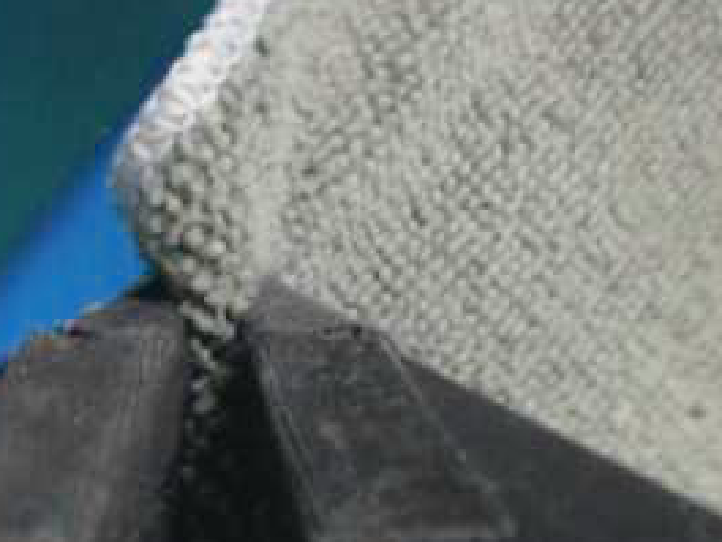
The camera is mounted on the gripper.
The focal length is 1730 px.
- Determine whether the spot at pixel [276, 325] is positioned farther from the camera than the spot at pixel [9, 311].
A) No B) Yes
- A) No
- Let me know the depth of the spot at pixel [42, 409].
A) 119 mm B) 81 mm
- A) 119 mm
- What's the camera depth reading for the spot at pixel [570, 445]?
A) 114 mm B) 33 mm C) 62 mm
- A) 114 mm
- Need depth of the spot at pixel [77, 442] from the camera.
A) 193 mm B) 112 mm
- B) 112 mm
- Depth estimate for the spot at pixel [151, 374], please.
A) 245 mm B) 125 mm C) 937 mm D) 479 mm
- B) 125 mm
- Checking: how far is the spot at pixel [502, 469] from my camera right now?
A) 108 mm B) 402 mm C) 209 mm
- A) 108 mm
